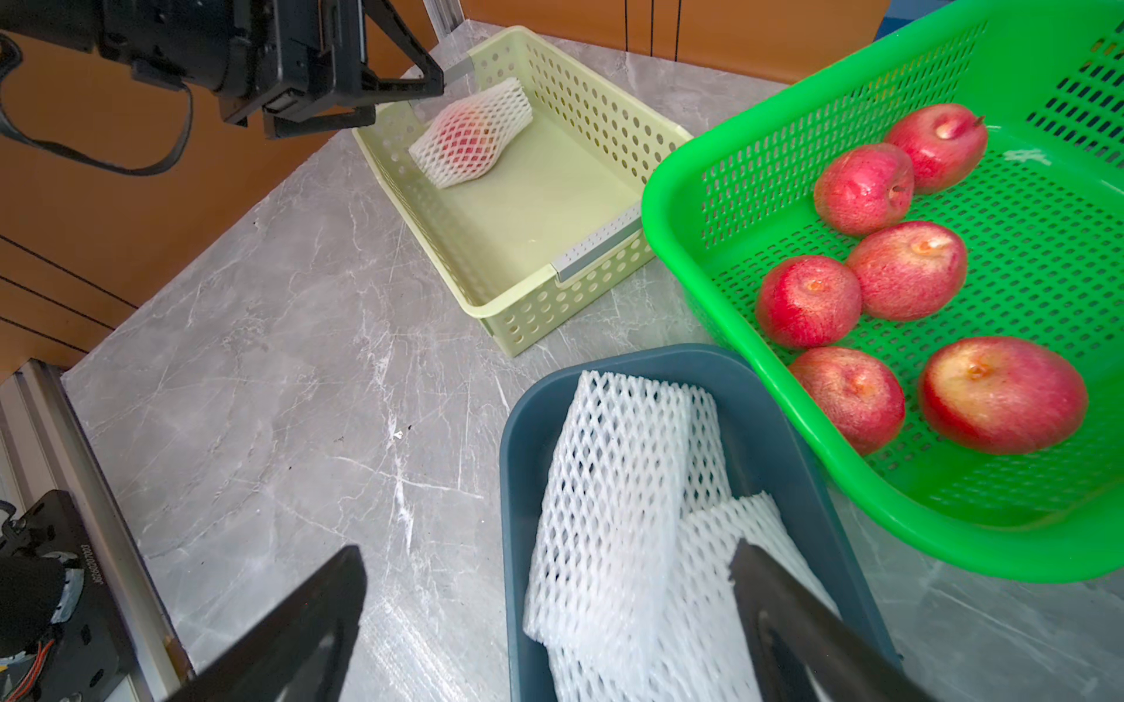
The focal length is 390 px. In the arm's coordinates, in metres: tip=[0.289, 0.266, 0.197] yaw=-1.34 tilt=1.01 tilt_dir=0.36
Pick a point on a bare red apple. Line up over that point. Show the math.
Bare red apple: at (1004, 398)
Where the gripper would land: (597, 579)
Error right in the picture ≈ 0.211 m
Error up in the picture ≈ 0.077 m
Picture right, in the arm's axes = (cos(yaw), sin(yaw)) = (cos(-1.34), sin(-1.34)) = (0.229, -0.973)
Picture up, in the arm's axes = (-sin(yaw), cos(yaw)) = (0.973, 0.229)
Move = error right · picture right + error up · picture up = 0.211 · (0.229, -0.973) + 0.077 · (0.973, 0.229) = (0.123, -0.188) m
New position = tip + move = (0.289, 0.266) + (0.123, -0.188) = (0.412, 0.078) m
Distance to move = √(0.123² + (-0.188)²) = 0.225 m
Lined up before the move (within 0.02 m)? 0.225 ≥ 0.02, so no
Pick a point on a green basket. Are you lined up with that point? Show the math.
Green basket: at (727, 235)
Where the gripper would land: (597, 579)
Error right in the picture ≈ 0.116 m
Error up in the picture ≈ 0.237 m
Picture right, in the arm's axes = (cos(yaw), sin(yaw)) = (cos(-1.34), sin(-1.34)) = (0.229, -0.973)
Picture up, in the arm's axes = (-sin(yaw), cos(yaw)) = (0.973, 0.229)
Move = error right · picture right + error up · picture up = 0.116 · (0.229, -0.973) + 0.237 · (0.973, 0.229) = (0.257, -0.059) m
New position = tip + move = (0.289, 0.266) + (0.257, -0.059) = (0.546, 0.207) m
Distance to move = √(0.257² + (-0.059)²) = 0.264 m
Lined up (within 0.02 m)? 0.264 ≥ 0.02, so no
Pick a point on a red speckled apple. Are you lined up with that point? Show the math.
Red speckled apple: at (849, 381)
Where the gripper would land: (597, 579)
Error right in the picture ≈ 0.146 m
Error up in the picture ≈ 0.093 m
Picture right, in the arm's axes = (cos(yaw), sin(yaw)) = (cos(-1.34), sin(-1.34)) = (0.229, -0.973)
Picture up, in the arm's axes = (-sin(yaw), cos(yaw)) = (0.973, 0.229)
Move = error right · picture right + error up · picture up = 0.146 · (0.229, -0.973) + 0.093 · (0.973, 0.229) = (0.124, -0.121) m
New position = tip + move = (0.289, 0.266) + (0.124, -0.121) = (0.413, 0.145) m
Distance to move = √(0.124² + (-0.121)²) = 0.173 m
Lined up (within 0.02 m)? 0.173 ≥ 0.02, so no
